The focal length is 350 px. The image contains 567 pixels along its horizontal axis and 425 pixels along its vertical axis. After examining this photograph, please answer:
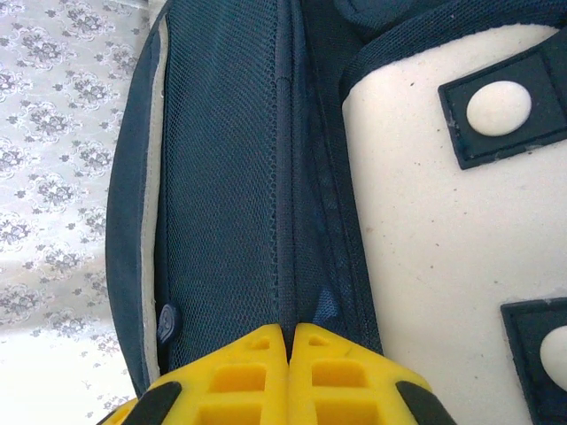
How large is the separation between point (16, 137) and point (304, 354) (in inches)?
25.27

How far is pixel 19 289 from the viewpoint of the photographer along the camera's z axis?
0.551m

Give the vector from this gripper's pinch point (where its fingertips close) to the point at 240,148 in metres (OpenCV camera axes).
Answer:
(-0.021, -0.064, 0.060)

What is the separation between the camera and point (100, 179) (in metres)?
0.609

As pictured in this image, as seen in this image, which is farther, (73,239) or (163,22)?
(73,239)

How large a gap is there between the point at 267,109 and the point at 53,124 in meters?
0.571

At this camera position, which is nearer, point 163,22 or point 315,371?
point 315,371

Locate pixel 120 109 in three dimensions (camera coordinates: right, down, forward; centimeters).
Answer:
(-29.6, -18.8, 62.1)

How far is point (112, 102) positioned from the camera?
0.611 meters

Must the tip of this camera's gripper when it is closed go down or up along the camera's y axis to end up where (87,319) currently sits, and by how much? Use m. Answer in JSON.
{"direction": "down", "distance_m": 0.155}

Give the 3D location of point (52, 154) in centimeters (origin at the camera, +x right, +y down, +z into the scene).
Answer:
(-38.2, -9.6, 56.4)

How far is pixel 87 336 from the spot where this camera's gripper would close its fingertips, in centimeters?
65.8

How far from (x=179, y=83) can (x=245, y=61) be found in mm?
58

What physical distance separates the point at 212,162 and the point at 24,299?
1.876 feet

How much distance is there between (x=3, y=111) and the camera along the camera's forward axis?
522mm

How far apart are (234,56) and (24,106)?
1.805ft

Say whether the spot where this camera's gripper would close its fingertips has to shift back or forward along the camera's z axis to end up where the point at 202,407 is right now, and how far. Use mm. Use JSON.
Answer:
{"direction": "back", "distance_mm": 35}

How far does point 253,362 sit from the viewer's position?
2.83 inches

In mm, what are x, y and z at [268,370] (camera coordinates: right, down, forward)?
(-3, 31, 68)

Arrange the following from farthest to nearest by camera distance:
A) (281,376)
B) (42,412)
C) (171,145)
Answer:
(42,412), (171,145), (281,376)

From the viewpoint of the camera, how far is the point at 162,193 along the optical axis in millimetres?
193

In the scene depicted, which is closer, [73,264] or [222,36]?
[222,36]

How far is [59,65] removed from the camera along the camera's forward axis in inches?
22.09

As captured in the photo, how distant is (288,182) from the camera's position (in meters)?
0.130

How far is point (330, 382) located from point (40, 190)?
25.10 inches

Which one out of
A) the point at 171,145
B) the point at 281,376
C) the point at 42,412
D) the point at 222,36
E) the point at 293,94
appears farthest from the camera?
the point at 42,412

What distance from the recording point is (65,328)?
59.2 centimetres
